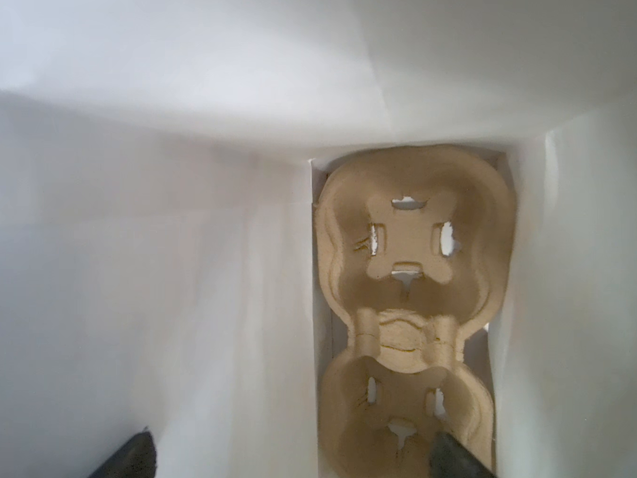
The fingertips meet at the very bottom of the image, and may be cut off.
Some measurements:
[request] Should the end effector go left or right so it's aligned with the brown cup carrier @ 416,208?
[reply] Hmm, right.
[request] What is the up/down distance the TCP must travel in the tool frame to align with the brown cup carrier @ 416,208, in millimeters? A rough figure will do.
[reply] That's 35 mm up, gripper frame.
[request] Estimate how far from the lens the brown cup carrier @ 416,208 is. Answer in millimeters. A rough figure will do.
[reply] Looks like 183 mm.
